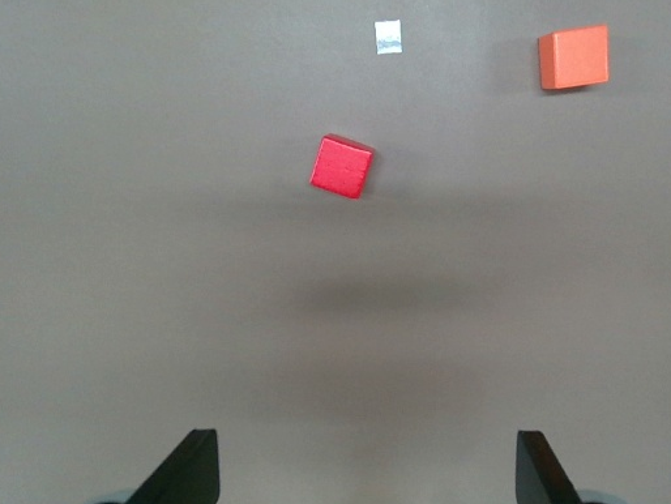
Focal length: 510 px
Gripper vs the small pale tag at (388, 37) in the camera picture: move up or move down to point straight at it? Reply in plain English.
Up, in the image.

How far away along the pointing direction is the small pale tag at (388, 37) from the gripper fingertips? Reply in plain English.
The small pale tag at (388, 37): 34.7 cm.

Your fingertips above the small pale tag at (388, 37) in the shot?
No.

